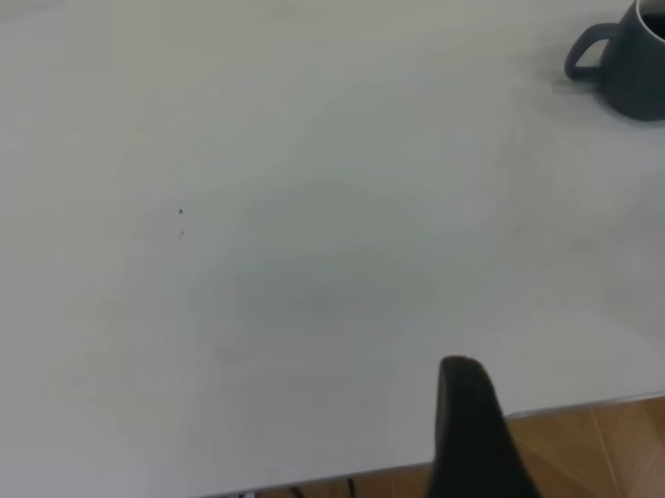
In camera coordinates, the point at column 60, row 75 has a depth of 61.7 centimeters.
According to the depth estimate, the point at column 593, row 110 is 57.1 centimeters from the camera.
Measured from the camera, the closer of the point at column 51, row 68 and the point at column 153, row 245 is the point at column 153, row 245.
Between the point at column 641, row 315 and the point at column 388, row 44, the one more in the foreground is the point at column 641, row 315.
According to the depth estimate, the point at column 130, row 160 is 56.9 centimeters from the camera.
